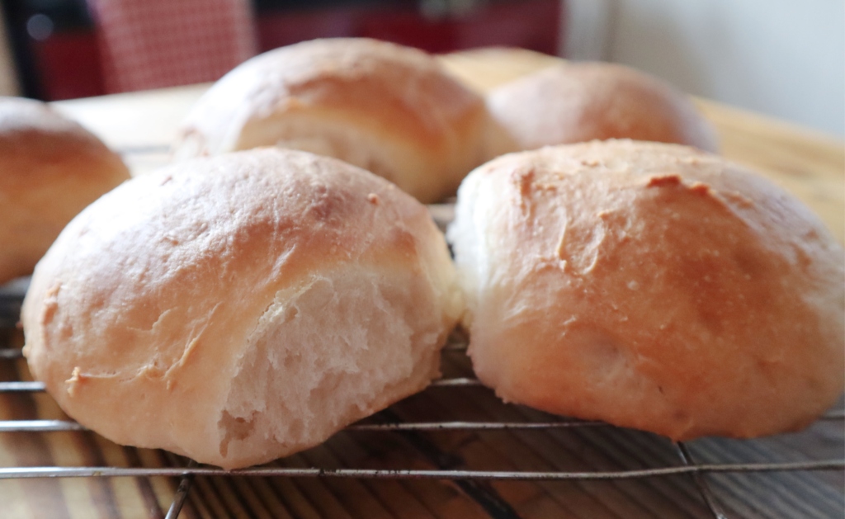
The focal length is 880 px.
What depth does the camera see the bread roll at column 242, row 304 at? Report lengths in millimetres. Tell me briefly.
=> 187 millimetres or so.
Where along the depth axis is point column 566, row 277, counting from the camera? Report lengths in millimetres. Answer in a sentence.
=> It's about 201 millimetres away.
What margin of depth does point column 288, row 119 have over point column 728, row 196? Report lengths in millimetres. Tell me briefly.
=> Looks like 56 millimetres.
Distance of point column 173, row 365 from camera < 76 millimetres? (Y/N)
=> N
